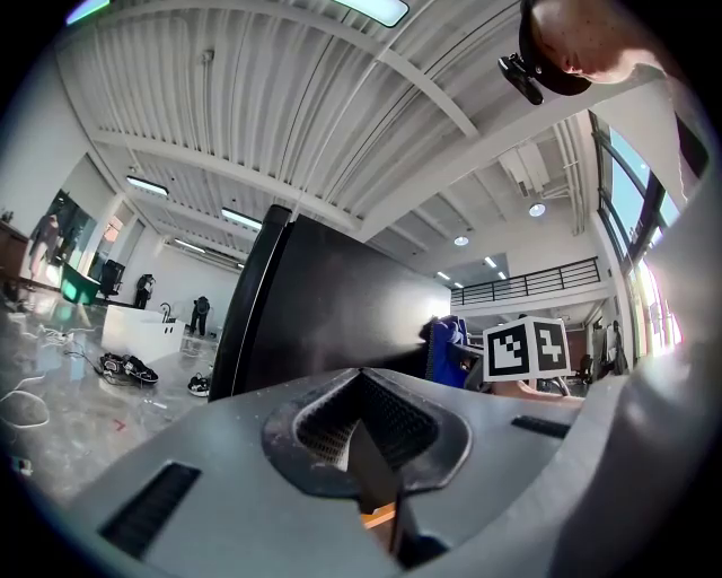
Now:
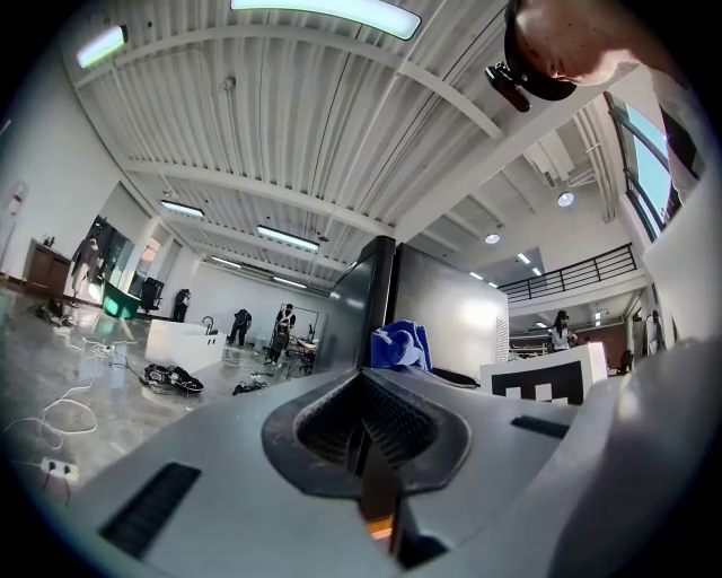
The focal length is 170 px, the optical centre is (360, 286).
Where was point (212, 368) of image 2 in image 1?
[170, 359]
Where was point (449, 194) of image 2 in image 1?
[418, 190]
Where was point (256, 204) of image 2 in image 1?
[222, 186]
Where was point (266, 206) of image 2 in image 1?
[233, 188]
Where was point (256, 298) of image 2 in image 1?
[216, 285]
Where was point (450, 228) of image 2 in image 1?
[420, 226]
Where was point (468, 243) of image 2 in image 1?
[437, 243]
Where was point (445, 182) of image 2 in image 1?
[415, 178]
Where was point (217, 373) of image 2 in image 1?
[175, 364]
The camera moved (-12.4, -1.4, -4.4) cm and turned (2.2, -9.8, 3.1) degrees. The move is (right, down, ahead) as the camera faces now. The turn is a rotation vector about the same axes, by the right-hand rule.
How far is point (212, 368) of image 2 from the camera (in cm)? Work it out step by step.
In image 1: (170, 359)
Lens distortion: too large to triangulate
Depth by eye ≈ 232.8 cm
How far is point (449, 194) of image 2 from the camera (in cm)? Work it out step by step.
In image 1: (418, 190)
Lens distortion: too large to triangulate
Depth by eye ≈ 162.9 cm
